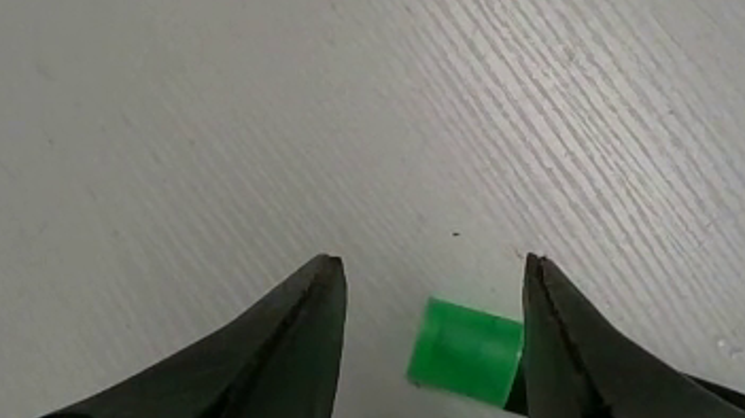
Work out how far the green cap is from the camera's viewpoint.
=> 9.9 inches or so.
Estimate the left/right move needed to align the gripper with the green cap.
=> Maybe 0.3 inches right.
